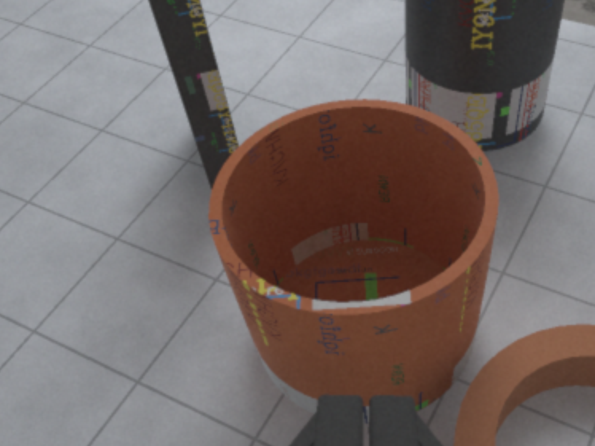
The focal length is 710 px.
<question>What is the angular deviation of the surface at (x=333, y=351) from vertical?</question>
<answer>1 degree</answer>
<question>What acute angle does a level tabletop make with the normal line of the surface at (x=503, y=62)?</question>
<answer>0 degrees</answer>
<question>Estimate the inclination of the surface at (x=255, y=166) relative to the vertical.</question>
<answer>1 degree</answer>
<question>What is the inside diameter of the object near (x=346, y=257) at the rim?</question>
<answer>9cm</answer>
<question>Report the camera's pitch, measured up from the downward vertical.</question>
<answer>42 degrees</answer>
